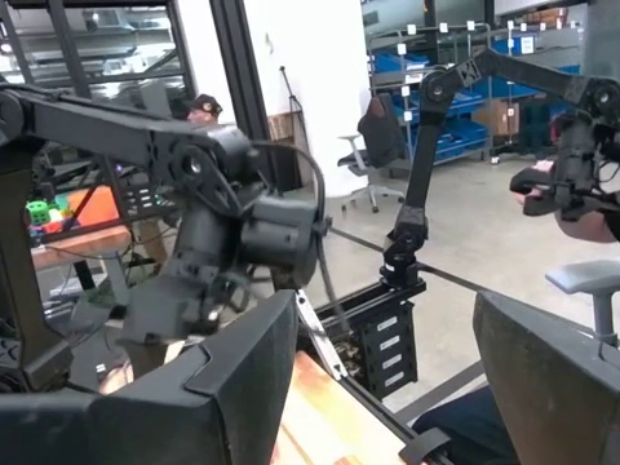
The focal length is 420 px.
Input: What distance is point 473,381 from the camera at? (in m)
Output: 1.756 m
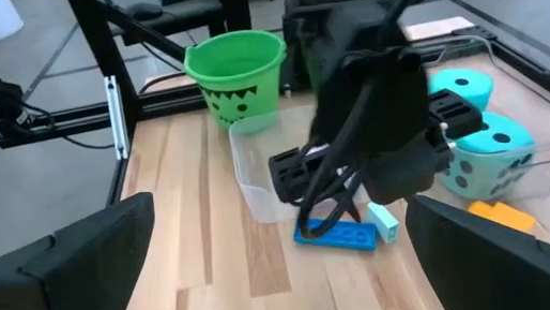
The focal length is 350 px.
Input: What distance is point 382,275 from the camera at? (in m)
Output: 0.404 m
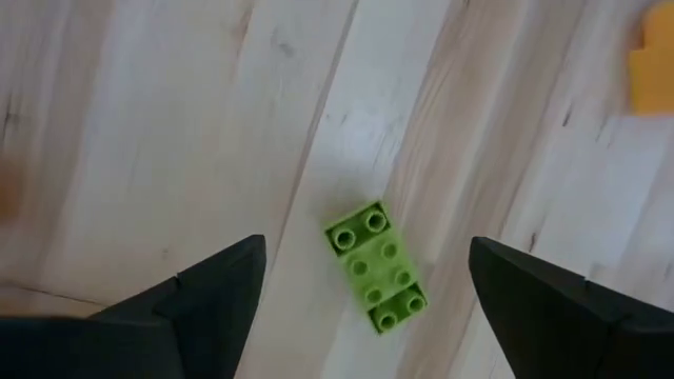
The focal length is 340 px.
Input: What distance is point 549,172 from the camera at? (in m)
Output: 0.191 m
